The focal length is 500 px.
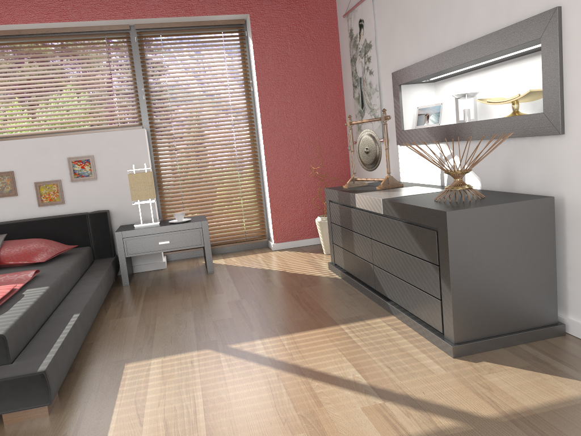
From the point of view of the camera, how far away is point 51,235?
3.95 m

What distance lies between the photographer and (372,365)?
2074 millimetres

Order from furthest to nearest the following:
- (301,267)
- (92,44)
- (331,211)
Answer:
(92,44) > (301,267) > (331,211)

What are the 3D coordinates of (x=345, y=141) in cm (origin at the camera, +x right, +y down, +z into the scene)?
(51, -72, 469)

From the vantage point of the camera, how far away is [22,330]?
2181 millimetres

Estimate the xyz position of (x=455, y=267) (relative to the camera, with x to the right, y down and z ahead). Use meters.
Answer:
(0.67, 0.20, 2.04)

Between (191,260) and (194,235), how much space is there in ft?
2.29

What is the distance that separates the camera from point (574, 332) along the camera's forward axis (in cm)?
215

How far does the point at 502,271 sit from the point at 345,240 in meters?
1.34

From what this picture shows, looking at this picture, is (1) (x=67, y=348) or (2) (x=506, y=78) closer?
(1) (x=67, y=348)

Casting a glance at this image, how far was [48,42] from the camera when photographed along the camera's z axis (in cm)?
420

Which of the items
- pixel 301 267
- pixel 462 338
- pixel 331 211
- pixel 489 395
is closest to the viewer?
pixel 489 395

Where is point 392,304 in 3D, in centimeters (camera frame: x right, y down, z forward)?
(54, 46, 266)

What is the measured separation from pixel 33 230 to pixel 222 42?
2.29m

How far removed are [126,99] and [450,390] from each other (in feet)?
12.1

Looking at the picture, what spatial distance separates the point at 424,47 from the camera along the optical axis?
3.12 metres

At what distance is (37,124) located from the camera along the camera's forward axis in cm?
426

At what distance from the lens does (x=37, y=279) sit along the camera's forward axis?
294 cm

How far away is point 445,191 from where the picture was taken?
234cm

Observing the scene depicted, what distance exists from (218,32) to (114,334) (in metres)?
2.91

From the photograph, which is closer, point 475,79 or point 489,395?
point 489,395

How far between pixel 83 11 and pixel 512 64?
3.29m

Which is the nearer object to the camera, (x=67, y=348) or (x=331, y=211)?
(x=67, y=348)
